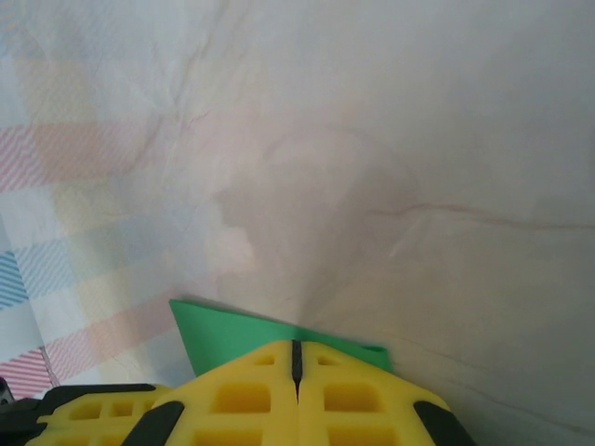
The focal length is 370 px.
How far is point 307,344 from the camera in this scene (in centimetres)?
8.7

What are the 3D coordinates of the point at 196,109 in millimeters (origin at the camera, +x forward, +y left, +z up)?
(98, 26, 31)

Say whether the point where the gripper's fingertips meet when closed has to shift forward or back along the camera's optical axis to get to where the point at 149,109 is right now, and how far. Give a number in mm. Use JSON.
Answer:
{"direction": "forward", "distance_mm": 24}

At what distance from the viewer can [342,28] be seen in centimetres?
6.2

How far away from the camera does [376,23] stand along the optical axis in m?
0.058

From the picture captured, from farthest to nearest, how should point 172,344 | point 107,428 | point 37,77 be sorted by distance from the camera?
point 37,77, point 172,344, point 107,428

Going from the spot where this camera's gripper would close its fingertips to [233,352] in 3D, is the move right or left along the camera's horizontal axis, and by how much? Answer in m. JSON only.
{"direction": "left", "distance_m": 0.021}

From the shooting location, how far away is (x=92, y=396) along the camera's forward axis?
143mm

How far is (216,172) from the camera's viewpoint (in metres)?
0.100

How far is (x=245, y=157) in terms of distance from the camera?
0.090m

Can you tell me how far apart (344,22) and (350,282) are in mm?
49

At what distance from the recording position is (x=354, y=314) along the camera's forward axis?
0.259 feet

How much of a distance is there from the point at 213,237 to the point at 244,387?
0.052 metres

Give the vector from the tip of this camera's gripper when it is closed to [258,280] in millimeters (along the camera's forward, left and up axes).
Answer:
(8, 11, 20)

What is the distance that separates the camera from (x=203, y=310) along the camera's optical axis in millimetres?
126

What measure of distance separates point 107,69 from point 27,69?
0.359ft

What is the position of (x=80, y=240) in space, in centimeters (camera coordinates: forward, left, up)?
(22.2, 13.0, -1.0)

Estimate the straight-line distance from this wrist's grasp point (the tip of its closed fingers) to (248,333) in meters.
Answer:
0.023

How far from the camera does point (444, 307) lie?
6.3 cm

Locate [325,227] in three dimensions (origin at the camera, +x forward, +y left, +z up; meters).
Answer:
(0.078, -0.007, -0.001)

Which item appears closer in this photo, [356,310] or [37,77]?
[356,310]

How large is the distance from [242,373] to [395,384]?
1.17 inches

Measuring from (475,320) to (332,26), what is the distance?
5.6 centimetres

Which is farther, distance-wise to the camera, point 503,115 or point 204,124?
point 204,124

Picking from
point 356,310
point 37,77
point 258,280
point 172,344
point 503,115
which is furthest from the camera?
point 37,77

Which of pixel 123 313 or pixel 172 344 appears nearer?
pixel 172 344

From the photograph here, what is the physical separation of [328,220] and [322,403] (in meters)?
0.035
